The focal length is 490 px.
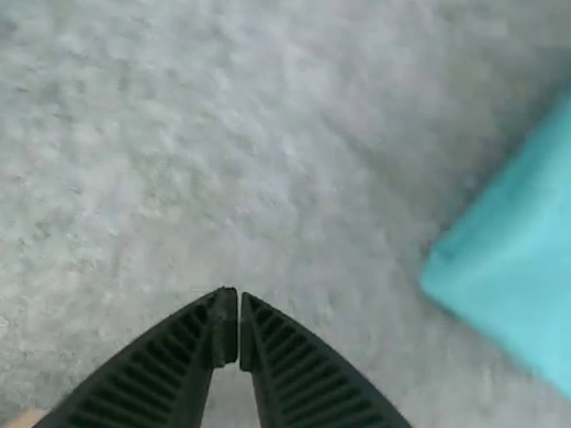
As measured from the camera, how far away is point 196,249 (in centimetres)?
22.5

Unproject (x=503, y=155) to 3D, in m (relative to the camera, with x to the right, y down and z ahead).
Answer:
(0.098, -0.026, 0.227)

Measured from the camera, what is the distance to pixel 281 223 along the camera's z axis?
0.226 meters

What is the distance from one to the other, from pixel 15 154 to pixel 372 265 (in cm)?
16.5

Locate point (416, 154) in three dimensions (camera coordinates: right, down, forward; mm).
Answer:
(59, -27, 224)

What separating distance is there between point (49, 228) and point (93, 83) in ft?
0.218

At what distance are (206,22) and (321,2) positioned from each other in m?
0.047

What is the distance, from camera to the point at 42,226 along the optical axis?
0.216m

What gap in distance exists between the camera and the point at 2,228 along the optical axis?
0.703 ft

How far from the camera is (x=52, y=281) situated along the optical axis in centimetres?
22.2

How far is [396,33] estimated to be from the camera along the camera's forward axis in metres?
0.210

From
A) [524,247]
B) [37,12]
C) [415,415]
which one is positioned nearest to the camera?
[37,12]

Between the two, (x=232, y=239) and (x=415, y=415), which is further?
(x=415, y=415)

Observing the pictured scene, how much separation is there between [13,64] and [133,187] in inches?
2.64

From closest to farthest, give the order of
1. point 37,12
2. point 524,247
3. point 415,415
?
point 37,12 < point 524,247 < point 415,415

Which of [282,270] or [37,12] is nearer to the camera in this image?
[37,12]

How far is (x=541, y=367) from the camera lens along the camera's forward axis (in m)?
0.234

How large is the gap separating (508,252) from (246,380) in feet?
0.446

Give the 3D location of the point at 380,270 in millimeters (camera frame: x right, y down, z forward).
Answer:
(45, 27, 236)

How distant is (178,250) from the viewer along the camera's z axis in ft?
0.736

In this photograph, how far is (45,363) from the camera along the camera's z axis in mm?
232

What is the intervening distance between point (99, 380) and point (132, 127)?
139mm

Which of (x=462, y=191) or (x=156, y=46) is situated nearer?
(x=156, y=46)
